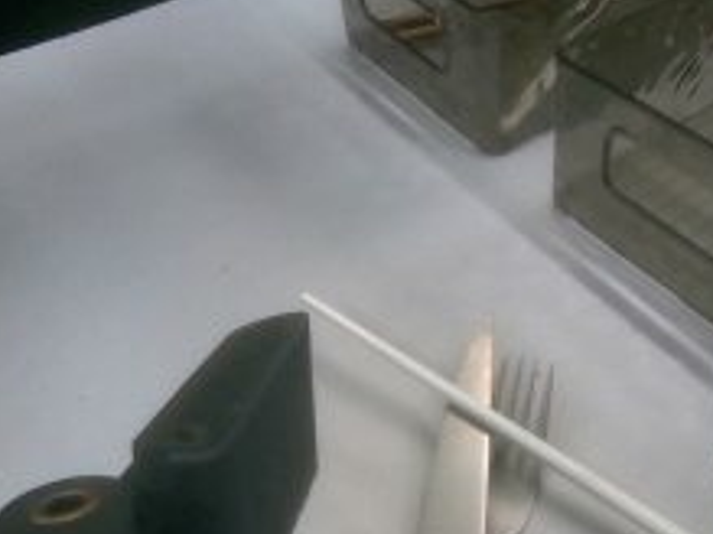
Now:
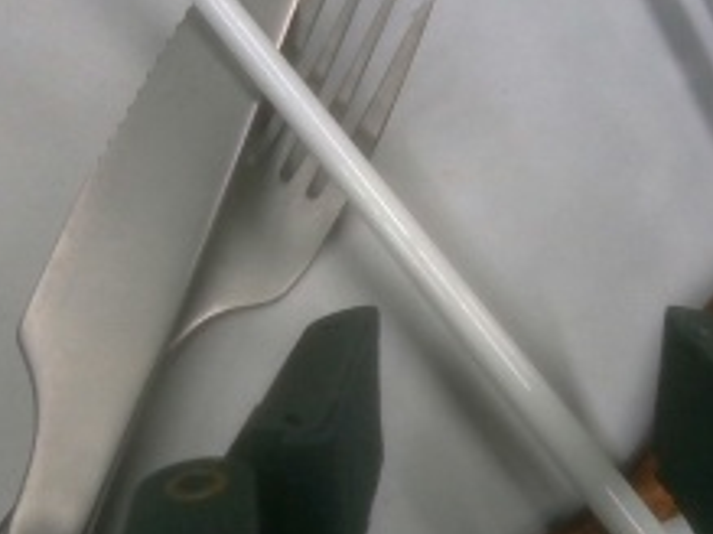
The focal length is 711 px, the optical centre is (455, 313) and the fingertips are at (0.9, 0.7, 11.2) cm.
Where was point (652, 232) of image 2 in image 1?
[697, 442]
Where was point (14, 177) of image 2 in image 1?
[373, 511]
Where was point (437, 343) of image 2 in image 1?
[611, 529]
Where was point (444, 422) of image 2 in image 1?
out of view
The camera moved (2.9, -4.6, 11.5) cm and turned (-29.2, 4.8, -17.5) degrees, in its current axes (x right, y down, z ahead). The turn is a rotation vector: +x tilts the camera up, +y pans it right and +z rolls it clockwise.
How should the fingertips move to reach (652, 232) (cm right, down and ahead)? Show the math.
Match in image 1: (697, 442)
Lens distortion: small
Corrected for the turn = (697, 442) rotated by (29.2, -4.8, 17.5) degrees = (642, 136)
Parallax in y = 136 - 232 = -96 px
Pixels from centre = 136 - 313 = -177 px
Depth = (focal length * move down - pixels from centre * move ahead) / parallax = (711 * (-4.6) - (-177) * 11.5) / (-96) = (-3270.6 - (-2035.5)) / (-96) = -1235.1 / (-96) = 12.9 cm
Right of the camera = (x - centre x) * depth / focal length = (652 - 455) * 12.9 / 711 = 3.6 cm
Down from the camera = (y - centre y) * depth / focal length = (232 - 313) * 12.9 / 711 = -1.5 cm
Offset = (right, down, depth) - fingertips = (3.6, -1.5, 12.9) - (0.9, 0.7, 11.2) = (2.7, -2.2, 1.7) cm
Would closing now pinch that exact spot? no
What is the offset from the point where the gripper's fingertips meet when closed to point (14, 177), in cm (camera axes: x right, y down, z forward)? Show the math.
Match in image 1: (373, 511)
Lens distortion: small
Corrected for the turn = (373, 511) rotated by (29.2, -4.8, 17.5) degrees = (311, 102)
Parallax in x = 311 - 14 = 297 px
Pixels from centre = 311 - 455 = -144 px
Depth = (focal length * move right - pixels from centre * move ahead) / parallax = (711 * 2.9 - (-144) * 11.5) / 297 = (2061.9 - (-1656)) / 297 = 3717.9 / 297 = 12.5 cm
Right of the camera = (x - centre x) * depth / focal length = (14 - 455) * 12.5 / 711 = -7.8 cm
Down from the camera = (y - centre y) * depth / focal length = (177 - 313) * 12.5 / 711 = -2.4 cm
Offset = (right, down, depth) - fingertips = (-7.8, -2.4, 12.5) - (0.9, 0.7, 11.2) = (-8.7, -3.1, 1.3) cm
Would closing now pinch that exact spot? no
